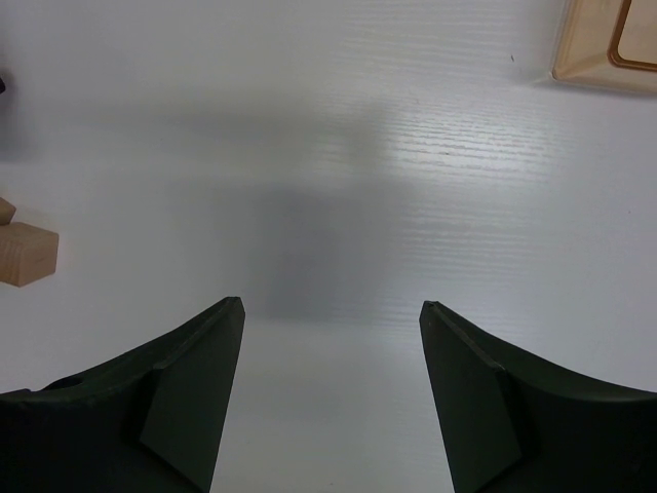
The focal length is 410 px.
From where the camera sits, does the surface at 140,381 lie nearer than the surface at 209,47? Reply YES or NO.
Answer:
YES
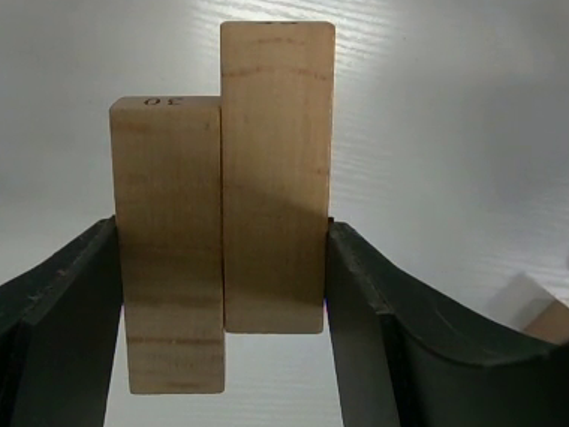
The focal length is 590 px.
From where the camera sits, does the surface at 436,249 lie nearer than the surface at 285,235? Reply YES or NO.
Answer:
NO
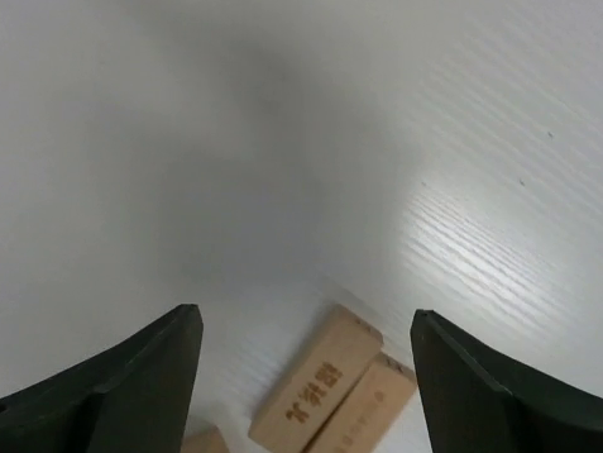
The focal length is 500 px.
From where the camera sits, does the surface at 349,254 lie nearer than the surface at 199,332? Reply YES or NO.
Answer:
NO
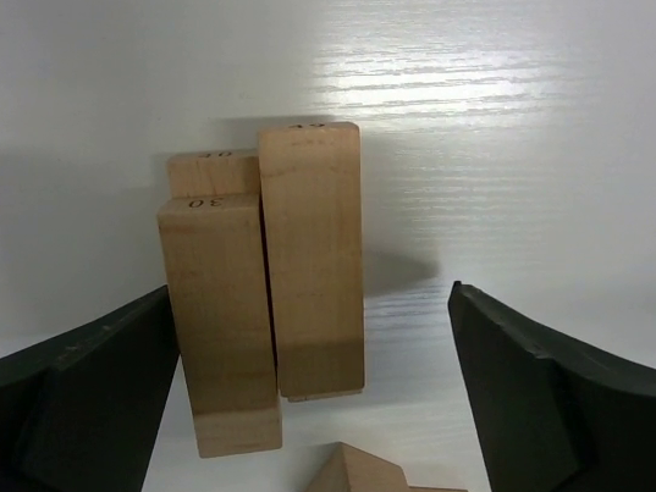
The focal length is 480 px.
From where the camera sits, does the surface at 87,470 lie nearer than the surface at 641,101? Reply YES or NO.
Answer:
YES
